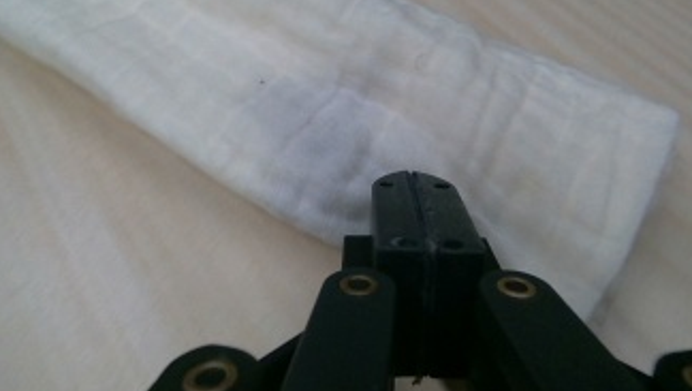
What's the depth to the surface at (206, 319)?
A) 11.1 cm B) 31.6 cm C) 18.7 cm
A) 11.1 cm
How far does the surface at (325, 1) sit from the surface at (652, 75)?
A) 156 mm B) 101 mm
B) 101 mm
